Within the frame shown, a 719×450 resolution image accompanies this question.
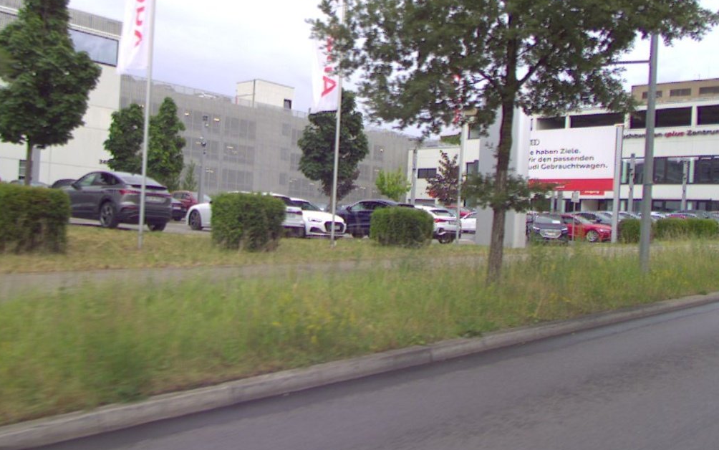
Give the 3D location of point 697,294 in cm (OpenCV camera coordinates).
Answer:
(607, 121, 1408)

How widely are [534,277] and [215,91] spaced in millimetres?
64497

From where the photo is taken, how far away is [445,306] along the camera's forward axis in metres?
9.36

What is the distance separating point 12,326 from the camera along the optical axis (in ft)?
19.7

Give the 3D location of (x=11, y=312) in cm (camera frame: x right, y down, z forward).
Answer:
(-322, 78, 622)

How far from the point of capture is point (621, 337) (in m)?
9.76

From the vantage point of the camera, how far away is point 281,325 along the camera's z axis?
7.64m

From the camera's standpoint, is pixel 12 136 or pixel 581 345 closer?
pixel 581 345

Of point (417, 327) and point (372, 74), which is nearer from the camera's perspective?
point (417, 327)

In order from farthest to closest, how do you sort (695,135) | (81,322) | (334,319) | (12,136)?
(695,135)
(12,136)
(334,319)
(81,322)

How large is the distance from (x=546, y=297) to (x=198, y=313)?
20.0ft

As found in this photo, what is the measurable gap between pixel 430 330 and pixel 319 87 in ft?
42.9

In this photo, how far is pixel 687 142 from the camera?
71.9m

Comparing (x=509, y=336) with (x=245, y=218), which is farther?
(x=245, y=218)

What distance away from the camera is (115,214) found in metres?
18.5

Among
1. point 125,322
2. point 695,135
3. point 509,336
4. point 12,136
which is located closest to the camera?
point 125,322

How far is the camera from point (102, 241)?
49.1 ft

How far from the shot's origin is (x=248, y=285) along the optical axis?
30.4 feet

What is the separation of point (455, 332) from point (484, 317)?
3.14 feet

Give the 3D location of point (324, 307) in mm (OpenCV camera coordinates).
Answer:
(-385, 846, 7634)

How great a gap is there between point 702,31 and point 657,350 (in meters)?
6.14

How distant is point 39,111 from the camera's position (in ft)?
59.6

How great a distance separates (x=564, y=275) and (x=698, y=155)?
2604 inches
